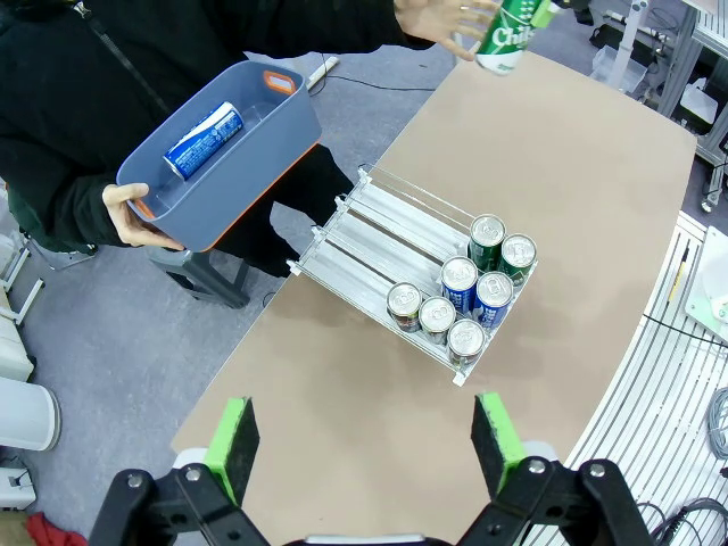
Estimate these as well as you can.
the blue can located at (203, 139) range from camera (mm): 587
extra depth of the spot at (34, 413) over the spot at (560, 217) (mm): 864
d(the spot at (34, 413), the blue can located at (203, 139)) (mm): 2015
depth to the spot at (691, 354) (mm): 665
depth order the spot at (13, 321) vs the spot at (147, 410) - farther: spot at (13, 321)
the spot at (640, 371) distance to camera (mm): 686
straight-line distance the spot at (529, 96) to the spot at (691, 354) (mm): 670
